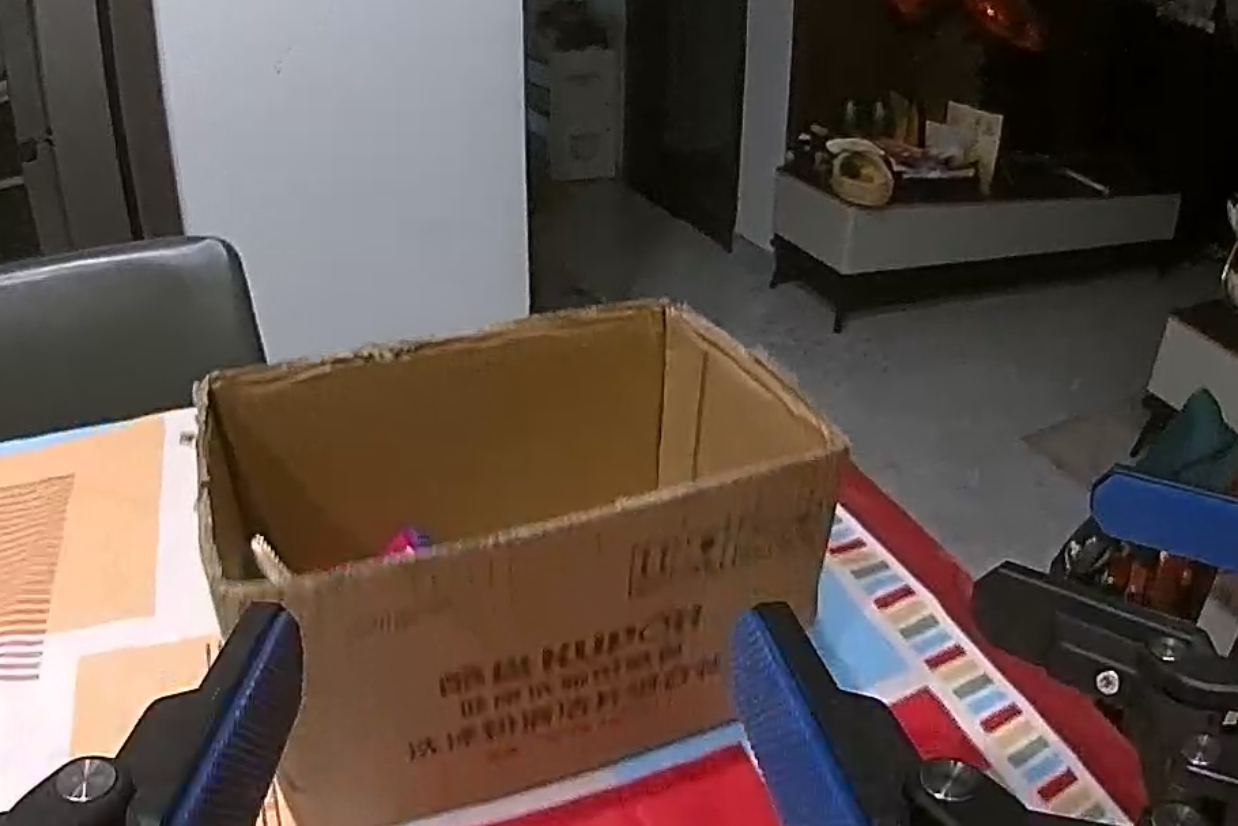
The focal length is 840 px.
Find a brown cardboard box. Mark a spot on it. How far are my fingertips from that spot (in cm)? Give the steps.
Where the fingertips would meet: at (516, 621), depth ≈ 13.1 cm
Brown cardboard box: at (470, 666), depth ≈ 27.8 cm
Forward = object depth - fingertip depth = 27.8 - 13.1 = 14.7 cm
Right of the fingertips ≈ -1.6 cm
Down from the fingertips ≈ 5.6 cm
Straight-line distance = √(forward² + right² + down²) = √(14.7² + (-1.6)² + 5.6²) = 15.8 cm
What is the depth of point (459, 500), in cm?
41.9
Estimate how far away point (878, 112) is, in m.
2.34
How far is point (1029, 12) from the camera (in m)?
2.00
